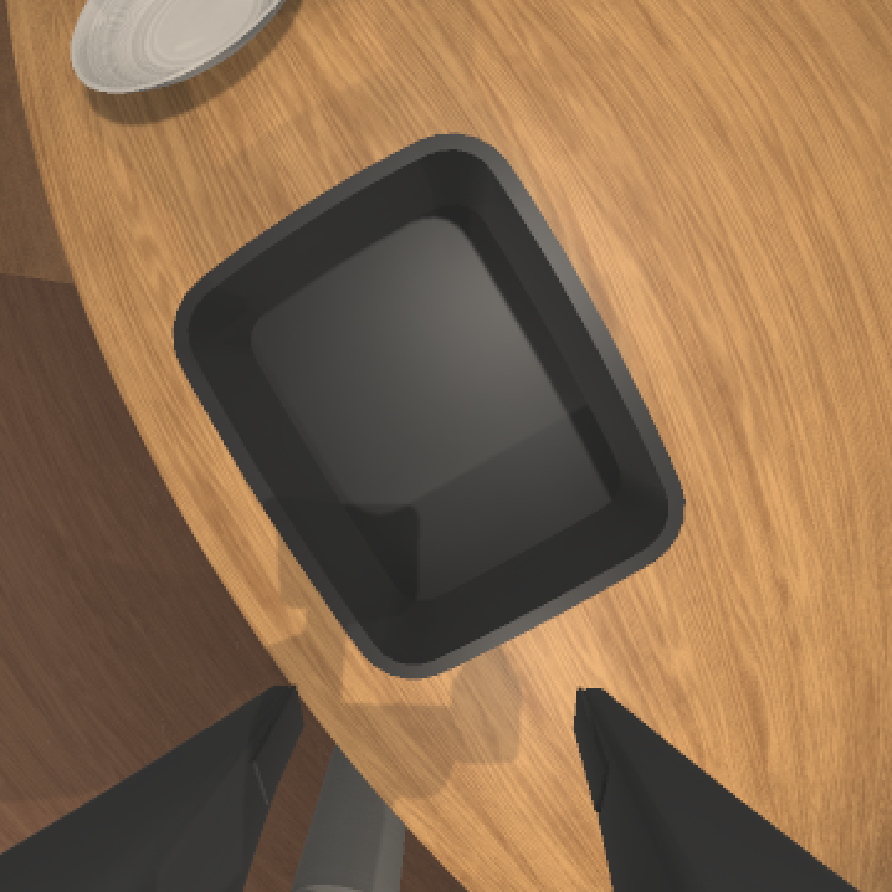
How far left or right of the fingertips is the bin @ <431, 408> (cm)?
left: 1.1

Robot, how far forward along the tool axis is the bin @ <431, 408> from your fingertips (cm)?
14.3

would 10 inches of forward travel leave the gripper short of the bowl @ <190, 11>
nope

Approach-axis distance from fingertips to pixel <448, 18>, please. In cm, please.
14.6

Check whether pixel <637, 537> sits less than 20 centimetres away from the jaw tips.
yep

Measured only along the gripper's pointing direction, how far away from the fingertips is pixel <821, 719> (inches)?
6.0

